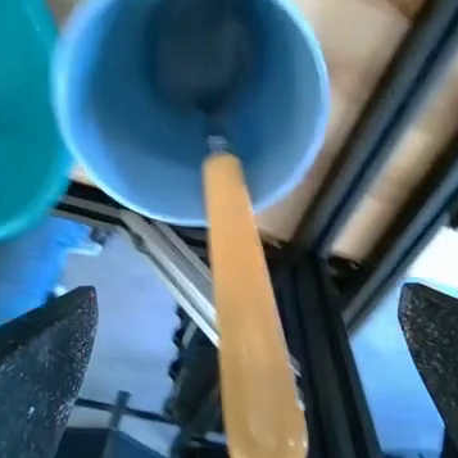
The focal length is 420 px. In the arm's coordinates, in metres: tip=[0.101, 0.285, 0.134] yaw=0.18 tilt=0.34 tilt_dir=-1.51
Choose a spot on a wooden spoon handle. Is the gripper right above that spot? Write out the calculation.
Wooden spoon handle: at (243, 295)
Where the gripper would land: (249, 284)
Offset right in the image ~ -0.002 m
Offset up in the image ~ -0.003 m
Image right, in the arm's axes = (cos(yaw), sin(yaw)) = (cos(0.18), sin(0.18)) = (0.984, 0.179)
Image up, in the arm's axes = (-sin(yaw), cos(yaw)) = (-0.179, 0.984)
Move = offset right * image right + offset up * image up = -0.002 * (0.984, 0.179) + (-0.003) * (-0.179, 0.984) = (-0.001, -0.003) m
Goal = tip + move = (0.101, 0.285) + (-0.001, -0.003) = (0.100, 0.282) m
Length of the move = sqrt((-0.001)**2 + (-0.003)**2) = 0.003 m
Lined up (within 0.02 m)? 0.003 < 0.02, so yes
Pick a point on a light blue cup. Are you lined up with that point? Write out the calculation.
Light blue cup: at (185, 104)
Where the gripper would land: (249, 284)
Offset right in the image ~ -0.027 m
Offset up in the image ~ 0.006 m
Image right, in the arm's axes = (cos(yaw), sin(yaw)) = (cos(0.18), sin(0.18)) = (0.984, 0.179)
Image up, in the arm's axes = (-sin(yaw), cos(yaw)) = (-0.179, 0.984)
Move = offset right * image right + offset up * image up = -0.027 * (0.984, 0.179) + 0.006 * (-0.179, 0.984) = (-0.028, 0.001) m
Goal = tip + move = (0.101, 0.285) + (-0.028, 0.001) = (0.073, 0.286) m
Length of the move = sqrt((-0.028)**2 + 0.001**2) = 0.028 m
Lined up (within 0.02 m)? 0.028 >= 0.02, so no
